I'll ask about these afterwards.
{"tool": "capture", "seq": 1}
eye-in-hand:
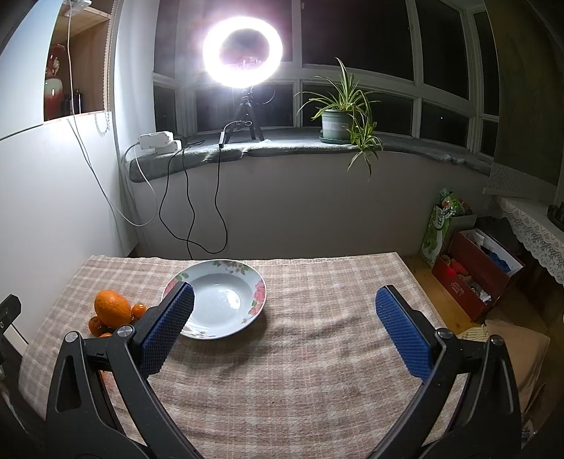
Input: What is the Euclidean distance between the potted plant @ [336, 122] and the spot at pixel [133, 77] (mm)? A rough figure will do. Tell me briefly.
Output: Looks like 798 millimetres.
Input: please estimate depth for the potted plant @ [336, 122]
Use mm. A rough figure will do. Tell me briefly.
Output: Its depth is about 633 millimetres.
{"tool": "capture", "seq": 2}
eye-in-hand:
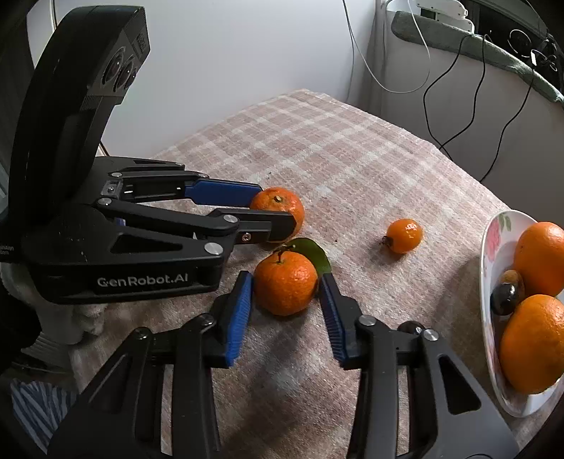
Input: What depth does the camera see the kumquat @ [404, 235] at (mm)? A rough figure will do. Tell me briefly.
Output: Close to 132 millimetres.
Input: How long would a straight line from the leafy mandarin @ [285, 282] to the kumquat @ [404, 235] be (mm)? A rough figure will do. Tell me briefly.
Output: About 86 millimetres.
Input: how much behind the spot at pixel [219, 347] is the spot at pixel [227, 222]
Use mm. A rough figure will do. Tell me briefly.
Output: It's 31 millimetres farther away.
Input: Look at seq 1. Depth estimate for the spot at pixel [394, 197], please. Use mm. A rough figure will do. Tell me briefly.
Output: Approximately 710 millimetres.
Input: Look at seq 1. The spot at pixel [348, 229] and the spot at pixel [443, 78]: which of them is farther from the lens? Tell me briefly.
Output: It's the spot at pixel [443, 78].
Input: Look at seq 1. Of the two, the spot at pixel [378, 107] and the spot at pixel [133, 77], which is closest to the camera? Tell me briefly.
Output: Going with the spot at pixel [133, 77].
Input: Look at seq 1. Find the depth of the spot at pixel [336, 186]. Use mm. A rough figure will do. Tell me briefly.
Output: That's 684 millimetres.
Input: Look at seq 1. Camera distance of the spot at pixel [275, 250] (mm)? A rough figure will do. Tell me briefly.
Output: That's 791 millimetres.
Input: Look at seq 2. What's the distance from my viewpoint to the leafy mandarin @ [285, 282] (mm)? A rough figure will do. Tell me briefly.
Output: Roughly 111 millimetres.
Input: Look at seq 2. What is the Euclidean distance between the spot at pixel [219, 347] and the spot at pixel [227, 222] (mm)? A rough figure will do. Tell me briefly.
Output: The distance is about 55 millimetres.
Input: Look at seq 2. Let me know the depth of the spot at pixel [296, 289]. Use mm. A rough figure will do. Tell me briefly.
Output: 111 millimetres.
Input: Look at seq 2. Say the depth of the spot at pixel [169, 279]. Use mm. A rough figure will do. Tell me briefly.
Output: The spot at pixel [169, 279] sits about 68 millimetres away.
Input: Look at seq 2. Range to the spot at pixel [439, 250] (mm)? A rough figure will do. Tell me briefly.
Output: Depth: 141 millimetres.
